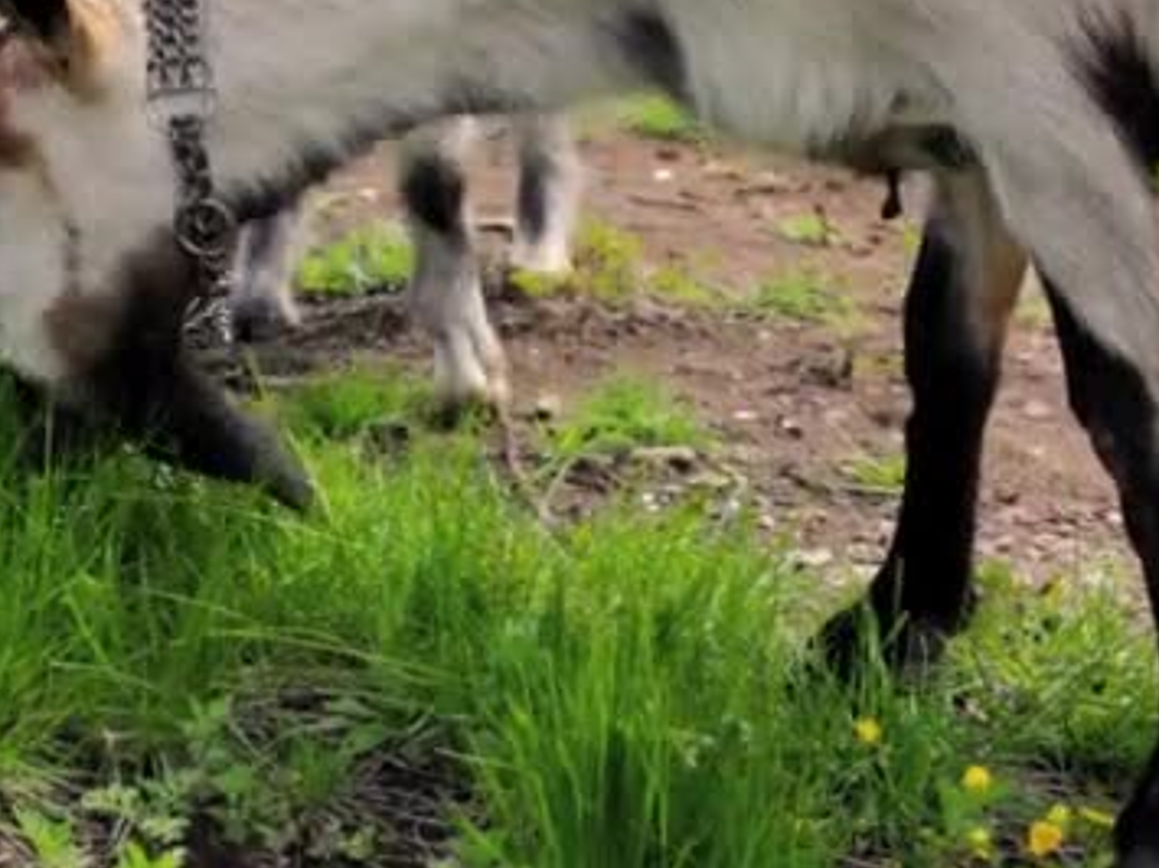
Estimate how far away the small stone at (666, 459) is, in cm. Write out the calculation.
Edges: (632, 458), (701, 458)
Physical size ≈ 12.1 cm
Size in the image = 701 − 632 = 69 px
Focal length ≈ 2990 px
Distance = focal length × physical size ÷ size in the image = 2990 × 12.1 ÷ 69 = 524.3 cm
